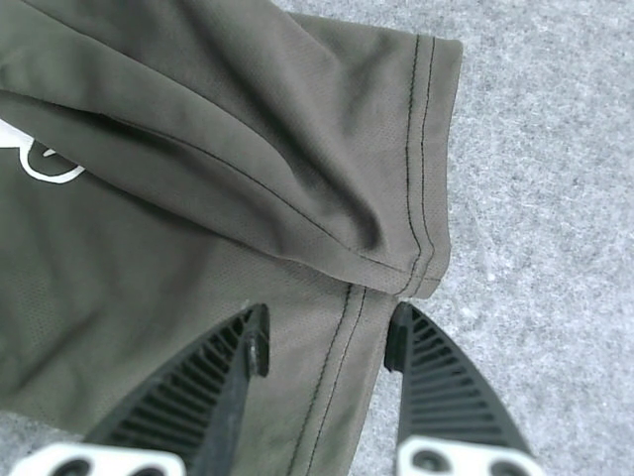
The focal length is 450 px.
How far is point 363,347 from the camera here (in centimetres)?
16.5

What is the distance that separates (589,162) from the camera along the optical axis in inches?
7.66

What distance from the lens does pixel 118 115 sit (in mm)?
159

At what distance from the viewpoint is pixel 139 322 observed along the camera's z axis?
0.525 feet

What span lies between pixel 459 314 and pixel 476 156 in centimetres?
6.8

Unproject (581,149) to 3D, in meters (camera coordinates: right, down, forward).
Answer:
(0.117, -0.036, 0.195)

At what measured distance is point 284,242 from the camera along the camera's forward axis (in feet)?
0.530

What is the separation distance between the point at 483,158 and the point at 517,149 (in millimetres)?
15

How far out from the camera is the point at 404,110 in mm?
176

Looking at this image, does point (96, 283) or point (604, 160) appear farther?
point (604, 160)

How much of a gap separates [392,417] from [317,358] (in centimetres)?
4.0

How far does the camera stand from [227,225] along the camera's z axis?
163 mm

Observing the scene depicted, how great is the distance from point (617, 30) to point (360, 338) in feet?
0.596

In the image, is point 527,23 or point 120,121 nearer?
point 120,121

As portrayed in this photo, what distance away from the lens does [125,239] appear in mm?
165

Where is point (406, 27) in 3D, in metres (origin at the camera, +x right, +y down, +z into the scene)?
(0.043, -0.092, 0.202)

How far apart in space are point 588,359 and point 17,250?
223mm

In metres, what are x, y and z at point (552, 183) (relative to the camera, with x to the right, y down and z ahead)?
(0.103, -0.021, 0.192)

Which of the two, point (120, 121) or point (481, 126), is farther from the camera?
point (481, 126)

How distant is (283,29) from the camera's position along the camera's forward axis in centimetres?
16.8

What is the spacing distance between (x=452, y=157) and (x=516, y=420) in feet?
0.357
